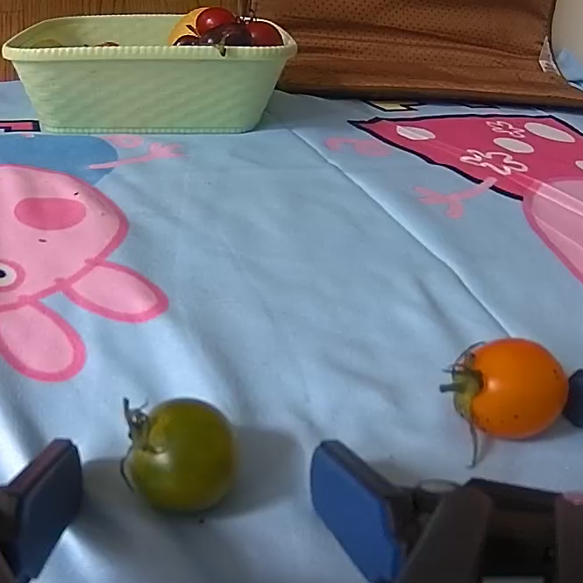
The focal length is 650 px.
If the robot picked up the orange tomato at (508, 387), which horizontal direction would it need to carry it to reach the green tomato at (181, 462)?
a. left
b. right

a. left

From the camera's view, does the orange tomato at (508, 387) sit to the right or to the left of the light green basket at (143, 82)?
a. left
b. right

b. right

Direction in the image for moving the green tomato at (181, 462) to the light green basket at (143, 82)? Select up or down.
a. down
b. up

b. up

